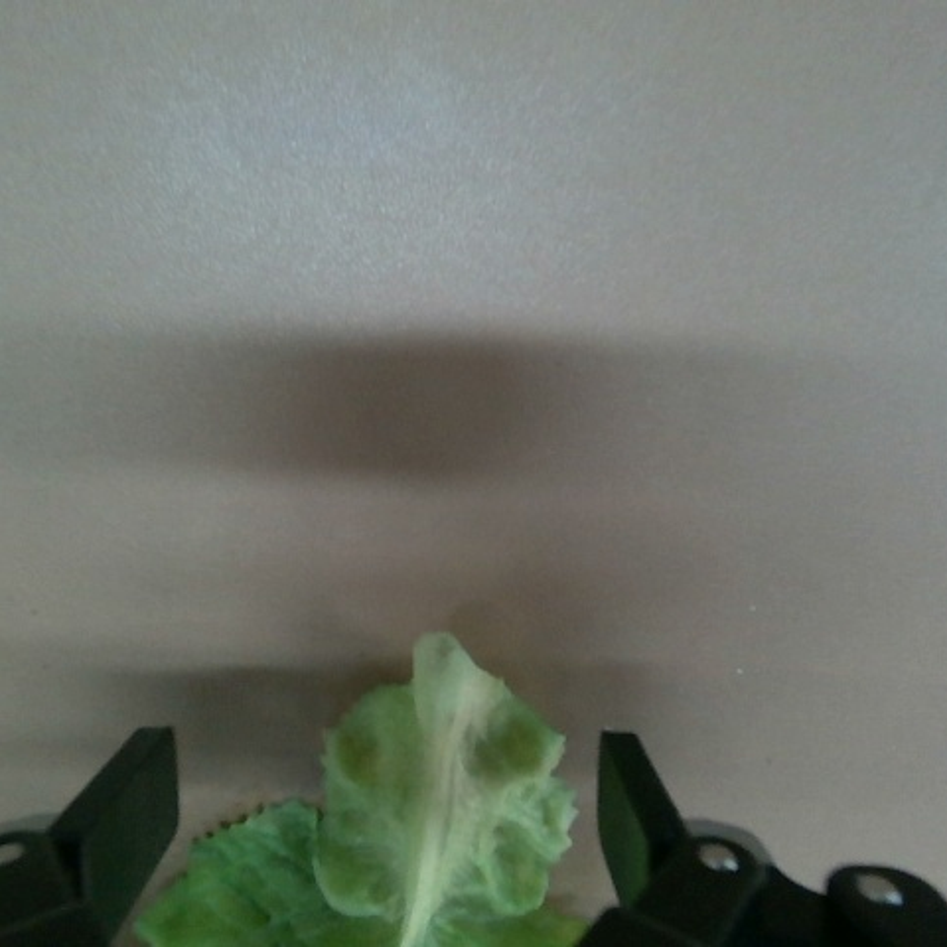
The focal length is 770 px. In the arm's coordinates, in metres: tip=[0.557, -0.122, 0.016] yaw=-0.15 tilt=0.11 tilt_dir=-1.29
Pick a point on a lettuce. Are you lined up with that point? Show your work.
Lettuce: at (433, 847)
Spot straight below the gripper: (394, 739)
Offset right in the picture ~ 0.008 m
Offset up in the picture ~ -0.022 m
Picture right, in the arm's axes = (cos(yaw), sin(yaw)) = (cos(-0.15), sin(-0.15)) = (0.989, -0.149)
Picture up, in the arm's axes = (-sin(yaw), cos(yaw)) = (0.149, 0.989)
Move = offset right * picture right + offset up * picture up = 0.008 * (0.989, -0.149) + (-0.022) * (0.149, 0.989) = (0.005, -0.023) m
New position = tip + move = (0.557, -0.122) + (0.005, -0.023) = (0.562, -0.145) m
Distance to move = sqrt(0.005**2 + (-0.023)**2) = 0.024 m
Lined up (within 0.02 m)? 0.024 >= 0.02, so no
